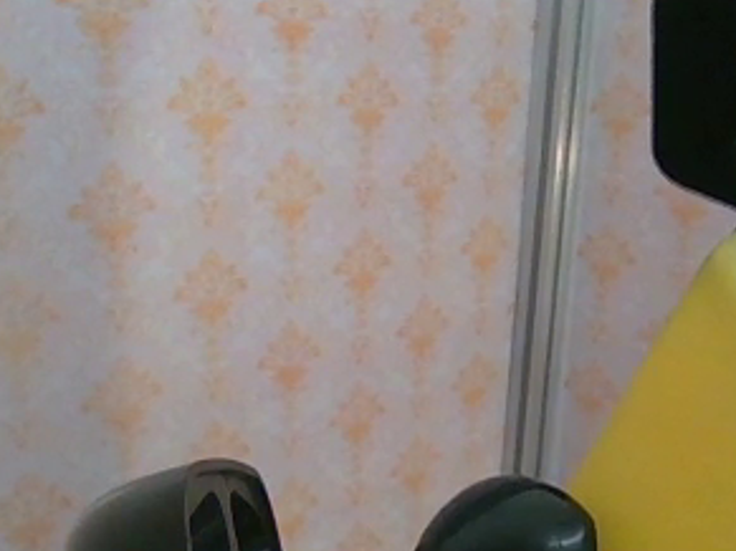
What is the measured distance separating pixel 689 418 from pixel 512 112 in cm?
79.7

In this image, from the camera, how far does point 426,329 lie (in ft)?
2.77

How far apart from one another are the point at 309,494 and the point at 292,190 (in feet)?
0.79

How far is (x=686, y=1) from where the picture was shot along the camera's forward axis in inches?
6.35

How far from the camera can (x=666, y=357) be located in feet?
0.31

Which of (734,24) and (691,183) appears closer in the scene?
(734,24)

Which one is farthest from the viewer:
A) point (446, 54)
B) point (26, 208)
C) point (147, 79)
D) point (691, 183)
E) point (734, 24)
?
point (446, 54)

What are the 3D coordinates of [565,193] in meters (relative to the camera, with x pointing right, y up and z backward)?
(0.171, 0.069, -0.883)

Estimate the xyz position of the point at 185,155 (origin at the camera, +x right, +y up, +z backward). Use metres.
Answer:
(-0.118, 0.076, -0.657)

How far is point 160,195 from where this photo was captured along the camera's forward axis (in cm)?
64.8

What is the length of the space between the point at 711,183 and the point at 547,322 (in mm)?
737

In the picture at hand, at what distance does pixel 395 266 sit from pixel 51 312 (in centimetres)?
29.5

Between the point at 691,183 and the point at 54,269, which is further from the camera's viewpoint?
the point at 54,269

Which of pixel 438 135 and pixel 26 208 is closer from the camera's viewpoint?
pixel 26 208

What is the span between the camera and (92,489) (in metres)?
0.64

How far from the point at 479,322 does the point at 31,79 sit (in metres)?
0.45

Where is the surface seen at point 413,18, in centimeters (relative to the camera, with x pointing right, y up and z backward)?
(3.4, 18.9, -77.4)

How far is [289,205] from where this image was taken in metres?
0.72

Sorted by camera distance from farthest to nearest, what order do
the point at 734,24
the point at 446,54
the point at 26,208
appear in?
1. the point at 446,54
2. the point at 26,208
3. the point at 734,24

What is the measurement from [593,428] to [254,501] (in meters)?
0.85

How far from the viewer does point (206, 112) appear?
0.66 metres

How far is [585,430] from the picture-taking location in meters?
0.91

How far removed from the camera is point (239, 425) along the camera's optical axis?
0.72 metres
